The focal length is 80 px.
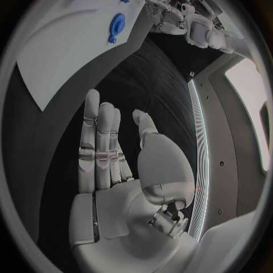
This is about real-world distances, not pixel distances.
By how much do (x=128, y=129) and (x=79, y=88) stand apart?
50.5 centimetres

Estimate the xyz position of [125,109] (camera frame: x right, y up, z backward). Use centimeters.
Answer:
(-7.8, 19.1, -68.3)

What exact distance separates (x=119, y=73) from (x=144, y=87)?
0.33 meters

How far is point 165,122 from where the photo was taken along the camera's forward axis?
941 mm

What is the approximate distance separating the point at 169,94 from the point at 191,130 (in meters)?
0.86

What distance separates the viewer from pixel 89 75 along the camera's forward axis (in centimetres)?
18.7

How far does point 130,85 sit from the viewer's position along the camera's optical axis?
2.496ft

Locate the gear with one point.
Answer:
(116, 25)

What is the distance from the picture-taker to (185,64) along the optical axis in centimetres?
183.5

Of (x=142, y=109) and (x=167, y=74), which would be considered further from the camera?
(x=167, y=74)

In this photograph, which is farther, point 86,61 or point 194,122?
point 194,122

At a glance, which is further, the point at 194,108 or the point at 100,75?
the point at 194,108

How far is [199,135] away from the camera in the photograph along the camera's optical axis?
156.2cm

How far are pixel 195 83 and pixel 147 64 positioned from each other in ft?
7.55

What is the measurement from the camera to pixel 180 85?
1.60 metres

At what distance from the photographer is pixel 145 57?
1073mm

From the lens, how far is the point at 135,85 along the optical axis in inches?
31.40

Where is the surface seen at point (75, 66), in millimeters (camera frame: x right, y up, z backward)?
(-133, 127, -115)
